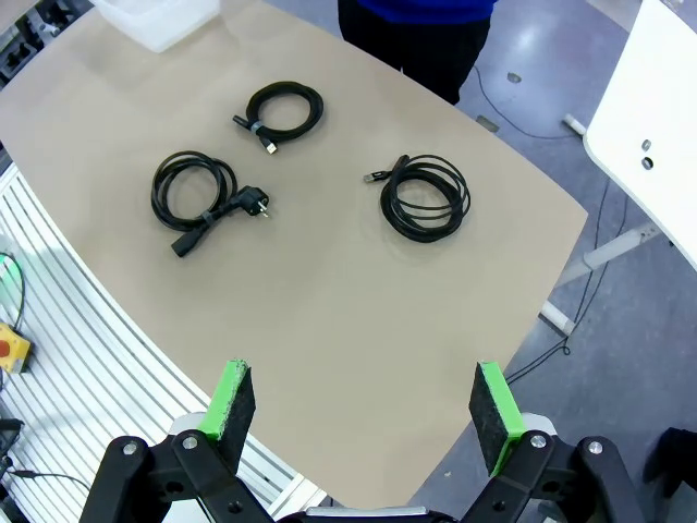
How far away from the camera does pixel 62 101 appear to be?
1.995ft

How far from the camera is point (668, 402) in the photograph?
1365 mm

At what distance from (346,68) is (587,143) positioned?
0.488m

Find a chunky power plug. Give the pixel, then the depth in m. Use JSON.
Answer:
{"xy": [253, 201], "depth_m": 0.530}

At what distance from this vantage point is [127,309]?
0.509 metres

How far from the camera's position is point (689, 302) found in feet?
4.938

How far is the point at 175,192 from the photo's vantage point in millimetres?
562

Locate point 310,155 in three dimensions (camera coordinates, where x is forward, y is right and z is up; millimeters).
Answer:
(591, -60, 173)

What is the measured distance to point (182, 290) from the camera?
52.2 cm

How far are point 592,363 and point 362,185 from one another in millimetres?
1391

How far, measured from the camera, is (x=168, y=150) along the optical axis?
0.583 meters

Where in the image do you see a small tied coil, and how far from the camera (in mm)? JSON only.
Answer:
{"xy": [284, 112], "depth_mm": 612}

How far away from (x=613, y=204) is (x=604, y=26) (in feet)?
5.222

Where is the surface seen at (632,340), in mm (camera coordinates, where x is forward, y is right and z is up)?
(1441, 1259, -321)

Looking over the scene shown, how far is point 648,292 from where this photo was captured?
1507 millimetres

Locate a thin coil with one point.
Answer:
[425,196]

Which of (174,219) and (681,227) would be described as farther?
(681,227)

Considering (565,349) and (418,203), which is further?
(565,349)

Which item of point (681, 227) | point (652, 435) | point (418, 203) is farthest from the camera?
point (652, 435)

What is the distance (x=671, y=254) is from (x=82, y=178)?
235.0 centimetres
